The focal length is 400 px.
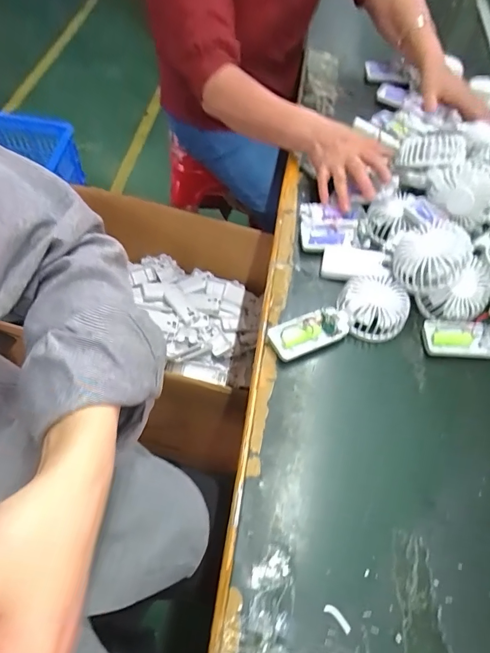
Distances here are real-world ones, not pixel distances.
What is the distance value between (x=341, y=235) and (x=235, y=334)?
15.19 inches

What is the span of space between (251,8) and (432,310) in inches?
22.00

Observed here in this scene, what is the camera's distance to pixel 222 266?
980mm

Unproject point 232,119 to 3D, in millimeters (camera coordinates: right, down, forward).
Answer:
(-16, -309, 712)

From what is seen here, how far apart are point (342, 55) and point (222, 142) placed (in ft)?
0.932

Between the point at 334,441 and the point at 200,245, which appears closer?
the point at 334,441

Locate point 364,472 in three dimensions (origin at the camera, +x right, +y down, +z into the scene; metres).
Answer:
(0.125, 0.154, 0.385)

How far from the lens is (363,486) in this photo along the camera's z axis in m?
0.377

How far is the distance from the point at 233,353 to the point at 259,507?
1.720 ft

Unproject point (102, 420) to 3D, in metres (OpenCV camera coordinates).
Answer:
(-0.087, 0.061, 0.241)

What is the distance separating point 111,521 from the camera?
42.3 cm

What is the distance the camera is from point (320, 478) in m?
0.382

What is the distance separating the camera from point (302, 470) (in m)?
0.386

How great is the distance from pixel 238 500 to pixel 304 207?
0.424m

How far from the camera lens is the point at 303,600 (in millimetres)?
312

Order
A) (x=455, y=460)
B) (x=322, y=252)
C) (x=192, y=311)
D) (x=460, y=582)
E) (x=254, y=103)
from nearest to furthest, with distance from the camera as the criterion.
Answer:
(x=460, y=582), (x=455, y=460), (x=322, y=252), (x=254, y=103), (x=192, y=311)

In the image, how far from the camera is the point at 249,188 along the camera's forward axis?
985 mm

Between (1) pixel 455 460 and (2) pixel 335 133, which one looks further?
(2) pixel 335 133

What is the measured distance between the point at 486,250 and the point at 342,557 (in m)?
0.434

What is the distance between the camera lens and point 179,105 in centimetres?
96.7

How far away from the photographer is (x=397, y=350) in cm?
48.2

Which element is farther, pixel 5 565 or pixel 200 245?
pixel 200 245

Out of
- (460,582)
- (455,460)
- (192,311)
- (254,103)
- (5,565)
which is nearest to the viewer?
(5,565)
